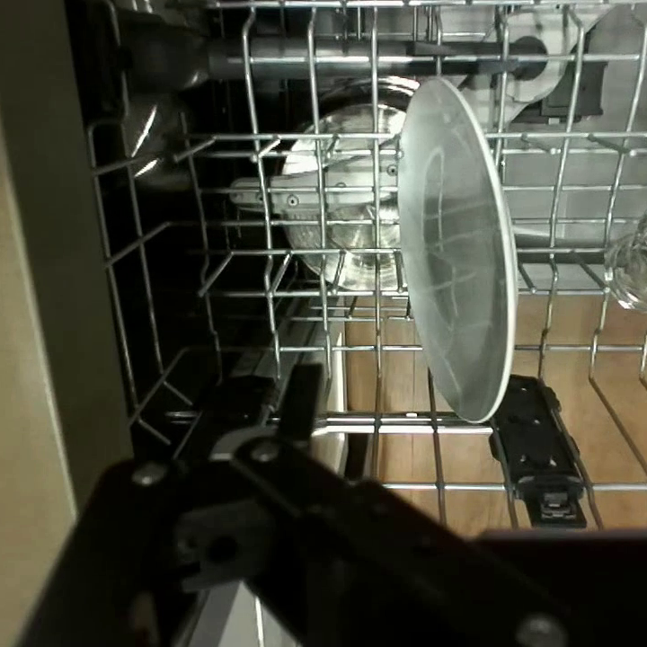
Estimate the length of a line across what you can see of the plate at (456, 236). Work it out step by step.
Physical span ≈ 18.6 cm
Edges: (432, 79), (484, 419)
Span in pixels = √((484 − 432)² + (419 − 79)²) = 344 px
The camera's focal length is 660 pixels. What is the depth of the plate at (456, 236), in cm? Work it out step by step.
Depth = focal length × physical span / span in pixels = 660 × 18.6 / 344 = 35.7 cm
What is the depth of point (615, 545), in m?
0.10
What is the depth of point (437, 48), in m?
0.42
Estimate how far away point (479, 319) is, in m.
0.36
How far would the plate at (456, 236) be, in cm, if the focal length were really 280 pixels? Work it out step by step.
Depth = focal length × physical span / span in pixels = 280 × 18.6 / 344 = 15.1 cm
